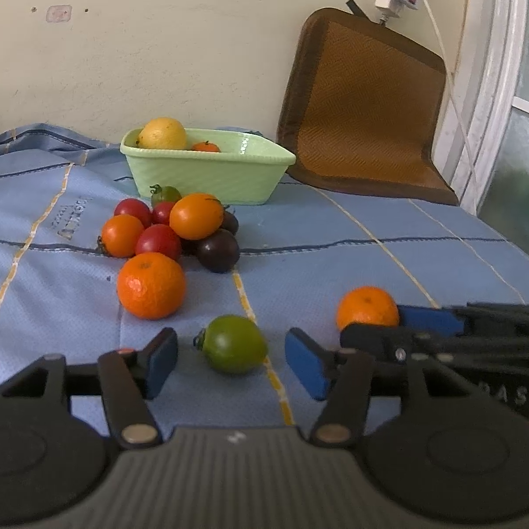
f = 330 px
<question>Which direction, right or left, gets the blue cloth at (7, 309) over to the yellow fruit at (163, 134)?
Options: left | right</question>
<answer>right</answer>
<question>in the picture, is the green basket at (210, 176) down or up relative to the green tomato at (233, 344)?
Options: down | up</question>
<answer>up</answer>
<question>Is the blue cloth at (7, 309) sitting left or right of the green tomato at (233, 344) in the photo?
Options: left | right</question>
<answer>left</answer>
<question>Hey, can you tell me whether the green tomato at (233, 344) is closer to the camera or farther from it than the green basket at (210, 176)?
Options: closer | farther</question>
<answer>closer</answer>
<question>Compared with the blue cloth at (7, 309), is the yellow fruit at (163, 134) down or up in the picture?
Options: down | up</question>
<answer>up</answer>
